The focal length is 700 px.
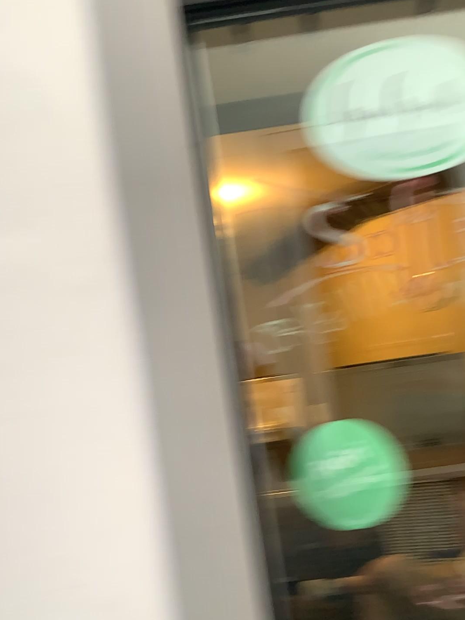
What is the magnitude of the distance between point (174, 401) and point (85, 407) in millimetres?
194

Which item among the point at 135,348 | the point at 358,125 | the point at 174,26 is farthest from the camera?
the point at 358,125

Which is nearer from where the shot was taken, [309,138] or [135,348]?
[135,348]

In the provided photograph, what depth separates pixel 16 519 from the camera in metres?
1.48

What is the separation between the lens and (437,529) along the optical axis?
351 centimetres

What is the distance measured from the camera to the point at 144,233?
1.51 metres

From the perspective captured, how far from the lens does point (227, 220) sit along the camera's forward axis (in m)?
4.68

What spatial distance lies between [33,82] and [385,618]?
2.66m

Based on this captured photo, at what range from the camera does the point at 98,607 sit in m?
1.46

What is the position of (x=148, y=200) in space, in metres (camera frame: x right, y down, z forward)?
(-0.18, -0.24, 1.51)

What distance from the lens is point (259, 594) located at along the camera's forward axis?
173 centimetres

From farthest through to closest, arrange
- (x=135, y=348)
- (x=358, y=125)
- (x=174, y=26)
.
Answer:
(x=358, y=125)
(x=174, y=26)
(x=135, y=348)

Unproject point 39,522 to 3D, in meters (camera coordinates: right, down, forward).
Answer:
(-0.41, 0.45, 1.47)

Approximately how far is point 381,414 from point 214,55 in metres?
2.17

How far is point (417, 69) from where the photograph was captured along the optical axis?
186 centimetres

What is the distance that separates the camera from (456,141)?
1865mm

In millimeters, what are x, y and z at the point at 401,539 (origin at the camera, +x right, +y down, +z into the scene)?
(880, 1196, 3640)

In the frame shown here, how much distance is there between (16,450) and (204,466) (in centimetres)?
40

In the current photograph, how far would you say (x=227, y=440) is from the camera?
159cm

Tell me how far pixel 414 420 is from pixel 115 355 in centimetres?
253

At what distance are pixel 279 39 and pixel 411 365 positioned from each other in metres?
2.02

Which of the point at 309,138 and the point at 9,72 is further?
the point at 309,138

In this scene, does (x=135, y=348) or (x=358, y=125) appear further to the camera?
(x=358, y=125)
